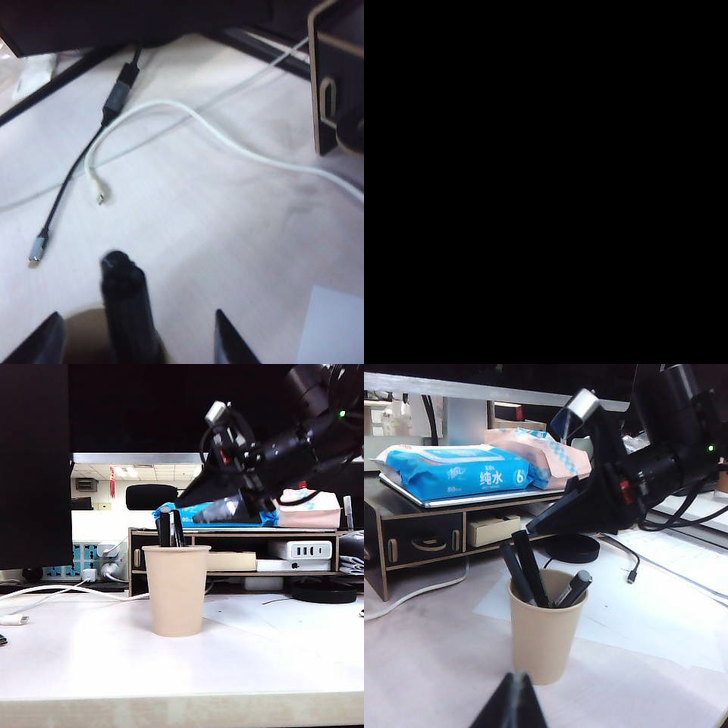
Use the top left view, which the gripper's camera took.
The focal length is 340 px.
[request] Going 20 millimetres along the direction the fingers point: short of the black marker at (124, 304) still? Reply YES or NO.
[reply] NO
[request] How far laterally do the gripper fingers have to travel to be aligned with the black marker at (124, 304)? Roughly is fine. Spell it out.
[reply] seven millimetres left
